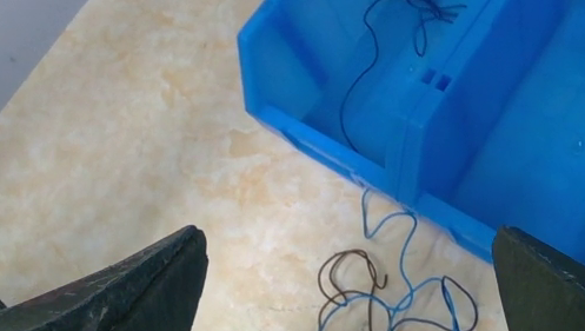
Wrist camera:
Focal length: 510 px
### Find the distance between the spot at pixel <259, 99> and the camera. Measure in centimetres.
I'd estimate 41 cm.

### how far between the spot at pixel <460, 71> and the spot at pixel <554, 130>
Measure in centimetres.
Just about 12 cm.

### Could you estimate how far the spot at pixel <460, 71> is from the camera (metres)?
It's about 0.29 m away.

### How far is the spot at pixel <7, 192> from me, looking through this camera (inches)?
It's about 23 in away.

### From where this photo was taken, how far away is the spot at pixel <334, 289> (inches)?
It's roughly 15 in from the lens.

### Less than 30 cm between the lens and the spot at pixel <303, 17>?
no

